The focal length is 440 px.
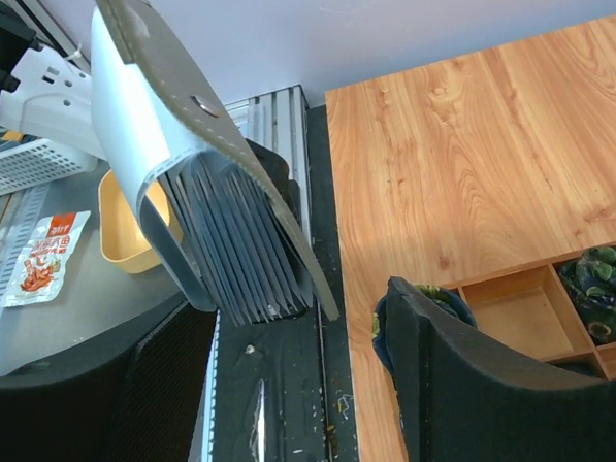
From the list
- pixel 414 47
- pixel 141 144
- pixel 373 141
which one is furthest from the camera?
pixel 414 47

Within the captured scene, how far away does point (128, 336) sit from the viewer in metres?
0.094

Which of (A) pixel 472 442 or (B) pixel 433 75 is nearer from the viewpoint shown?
(A) pixel 472 442

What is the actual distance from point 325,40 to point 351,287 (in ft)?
1.283

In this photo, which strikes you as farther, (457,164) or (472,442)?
(457,164)

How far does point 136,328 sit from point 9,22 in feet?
1.194

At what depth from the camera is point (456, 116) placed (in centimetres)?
59.6

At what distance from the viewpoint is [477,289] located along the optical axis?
420 mm

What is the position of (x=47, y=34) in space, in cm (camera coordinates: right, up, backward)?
(-36.1, 27.3, -62.1)

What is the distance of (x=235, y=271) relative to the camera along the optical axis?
10.8 centimetres

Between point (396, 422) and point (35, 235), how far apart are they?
62.1 cm

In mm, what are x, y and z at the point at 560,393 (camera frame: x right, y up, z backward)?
(25, -16, -42)

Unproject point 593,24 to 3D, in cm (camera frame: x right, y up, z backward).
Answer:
(40.8, 29.5, -61.5)

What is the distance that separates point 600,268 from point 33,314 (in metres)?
0.682

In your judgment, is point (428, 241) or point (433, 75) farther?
point (433, 75)

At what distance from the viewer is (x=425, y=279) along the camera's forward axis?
47.9 cm

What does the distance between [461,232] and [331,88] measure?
0.366 m

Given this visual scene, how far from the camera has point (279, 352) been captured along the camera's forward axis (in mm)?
482

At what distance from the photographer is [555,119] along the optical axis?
543 millimetres

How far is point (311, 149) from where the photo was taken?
0.657 m

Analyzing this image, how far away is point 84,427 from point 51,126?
0.362 m

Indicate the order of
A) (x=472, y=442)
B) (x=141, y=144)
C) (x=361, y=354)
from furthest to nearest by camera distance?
(x=361, y=354)
(x=141, y=144)
(x=472, y=442)

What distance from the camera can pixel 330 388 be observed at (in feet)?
1.479
